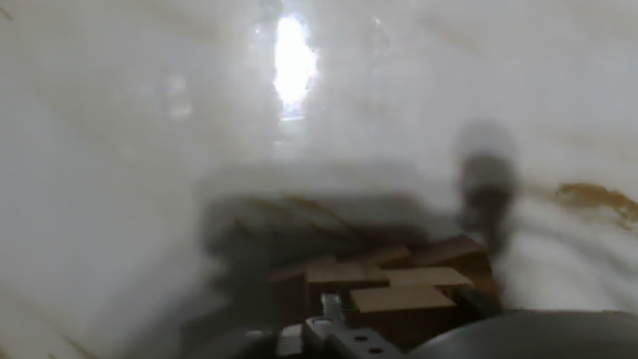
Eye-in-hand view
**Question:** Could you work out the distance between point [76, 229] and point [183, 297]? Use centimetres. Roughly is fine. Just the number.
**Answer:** 6

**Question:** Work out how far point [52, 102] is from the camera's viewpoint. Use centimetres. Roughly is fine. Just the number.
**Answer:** 28

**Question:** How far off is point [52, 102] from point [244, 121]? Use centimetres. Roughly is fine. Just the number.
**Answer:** 9

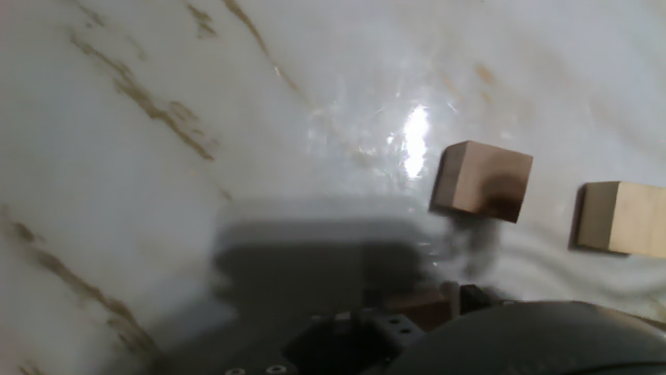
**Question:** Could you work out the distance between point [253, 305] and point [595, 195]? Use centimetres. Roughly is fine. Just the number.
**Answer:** 17

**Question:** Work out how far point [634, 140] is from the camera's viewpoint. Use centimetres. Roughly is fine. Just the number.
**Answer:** 23

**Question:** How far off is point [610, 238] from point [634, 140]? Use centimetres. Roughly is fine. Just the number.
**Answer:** 6

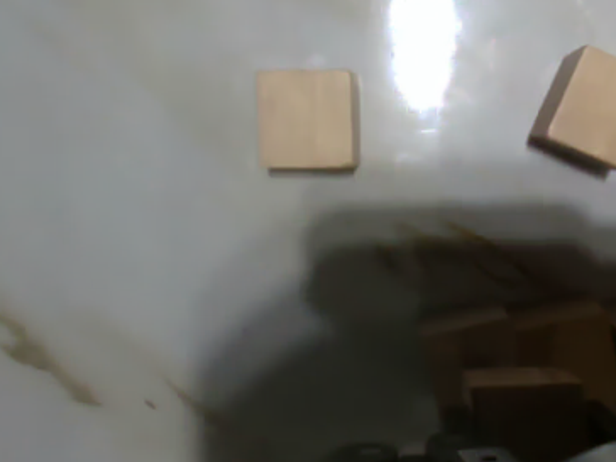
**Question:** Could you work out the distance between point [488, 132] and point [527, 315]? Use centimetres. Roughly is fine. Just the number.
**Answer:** 6

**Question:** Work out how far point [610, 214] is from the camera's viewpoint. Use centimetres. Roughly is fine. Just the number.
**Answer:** 26

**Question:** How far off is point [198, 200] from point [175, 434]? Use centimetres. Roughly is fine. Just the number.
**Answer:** 9

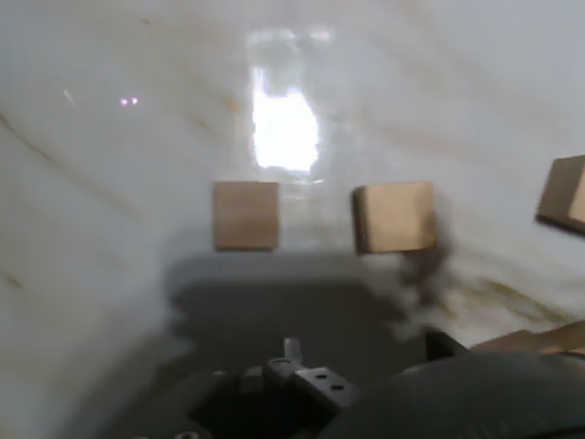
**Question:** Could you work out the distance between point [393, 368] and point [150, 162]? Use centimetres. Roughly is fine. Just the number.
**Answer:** 16

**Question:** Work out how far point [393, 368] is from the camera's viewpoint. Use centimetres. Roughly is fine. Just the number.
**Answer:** 28

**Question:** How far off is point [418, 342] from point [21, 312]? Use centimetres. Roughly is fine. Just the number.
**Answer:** 20

